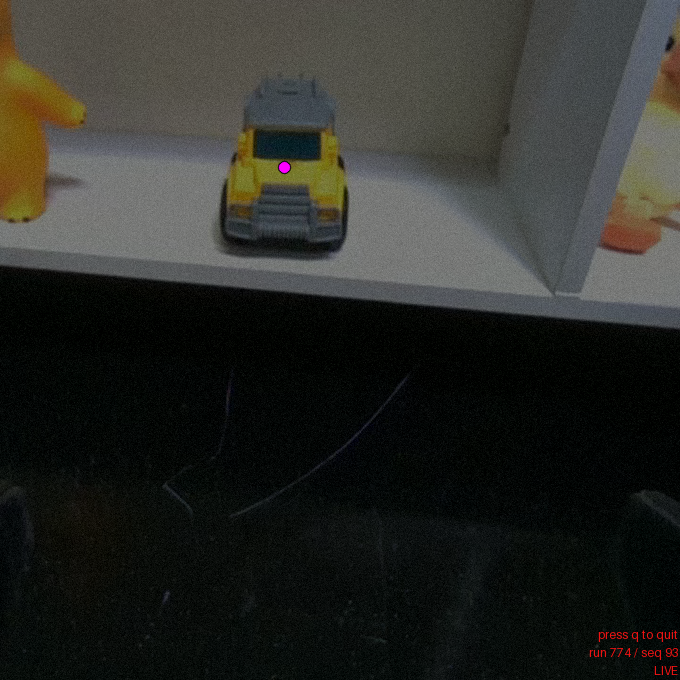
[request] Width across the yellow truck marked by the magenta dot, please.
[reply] approximately 0.053 meters
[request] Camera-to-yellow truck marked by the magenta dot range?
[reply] approximately 0.289 meters
